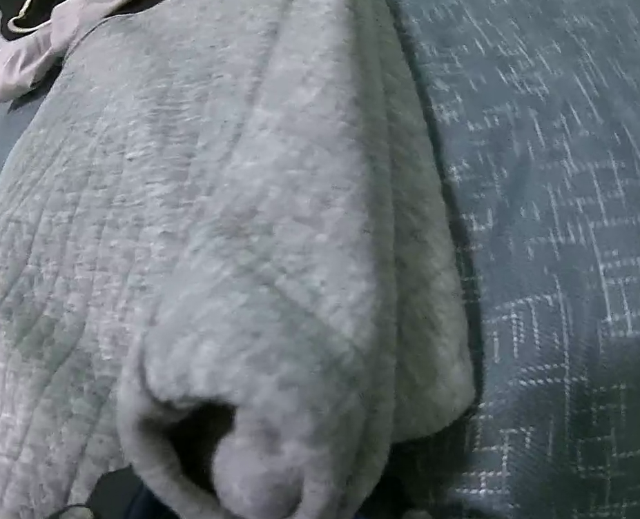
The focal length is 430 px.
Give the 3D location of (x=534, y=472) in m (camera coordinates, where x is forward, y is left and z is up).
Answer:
(0.094, -0.061, -0.053)

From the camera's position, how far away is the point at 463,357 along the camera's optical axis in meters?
0.109

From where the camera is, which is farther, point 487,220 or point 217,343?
point 487,220

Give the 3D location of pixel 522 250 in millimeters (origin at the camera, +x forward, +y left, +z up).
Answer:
(123, -63, 5)

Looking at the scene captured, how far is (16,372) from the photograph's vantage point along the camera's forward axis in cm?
10.7

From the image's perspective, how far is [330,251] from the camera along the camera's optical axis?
9.3 centimetres

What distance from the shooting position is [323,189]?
101 mm

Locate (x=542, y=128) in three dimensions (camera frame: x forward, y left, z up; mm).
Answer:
(137, -83, 50)

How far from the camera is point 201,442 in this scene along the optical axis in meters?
0.077

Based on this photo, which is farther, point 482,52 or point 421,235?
point 482,52

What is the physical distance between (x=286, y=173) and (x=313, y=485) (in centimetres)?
7.3

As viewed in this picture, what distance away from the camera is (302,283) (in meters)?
0.088

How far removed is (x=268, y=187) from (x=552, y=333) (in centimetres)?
8.8

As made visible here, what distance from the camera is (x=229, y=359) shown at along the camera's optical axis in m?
0.072

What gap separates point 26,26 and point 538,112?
1.723 ft

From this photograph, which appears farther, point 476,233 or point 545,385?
point 476,233

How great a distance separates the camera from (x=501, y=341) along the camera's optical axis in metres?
0.114

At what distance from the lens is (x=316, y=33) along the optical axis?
0.455ft

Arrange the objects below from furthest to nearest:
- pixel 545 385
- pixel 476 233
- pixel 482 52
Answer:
pixel 482 52, pixel 476 233, pixel 545 385

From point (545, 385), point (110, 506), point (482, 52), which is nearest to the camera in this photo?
point (110, 506)

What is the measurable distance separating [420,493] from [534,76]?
0.158m

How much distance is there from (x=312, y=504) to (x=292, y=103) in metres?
0.106

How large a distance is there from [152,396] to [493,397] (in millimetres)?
89
